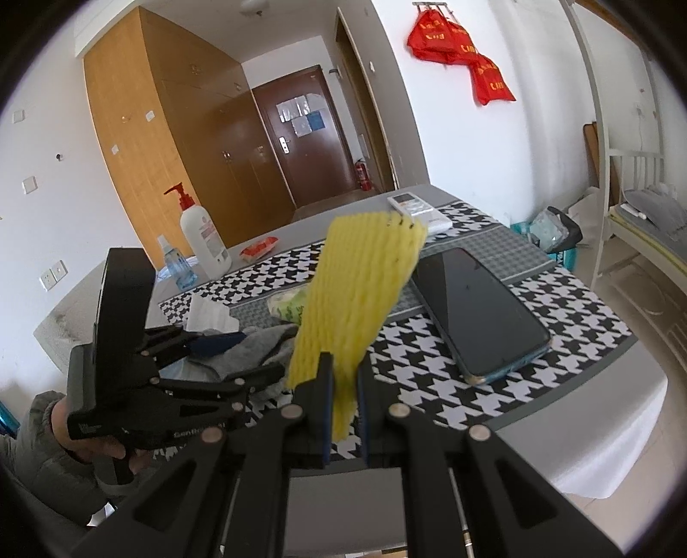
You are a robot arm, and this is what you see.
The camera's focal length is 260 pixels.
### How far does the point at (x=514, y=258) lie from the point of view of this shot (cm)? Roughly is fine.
24 centimeters

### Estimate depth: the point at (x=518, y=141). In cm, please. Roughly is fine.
107 centimeters

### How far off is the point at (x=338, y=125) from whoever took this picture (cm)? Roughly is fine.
317 centimeters

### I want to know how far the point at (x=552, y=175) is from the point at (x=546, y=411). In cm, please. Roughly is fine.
181 centimeters

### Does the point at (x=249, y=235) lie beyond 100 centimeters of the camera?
yes

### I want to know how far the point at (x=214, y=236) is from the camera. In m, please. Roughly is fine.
0.44 meters

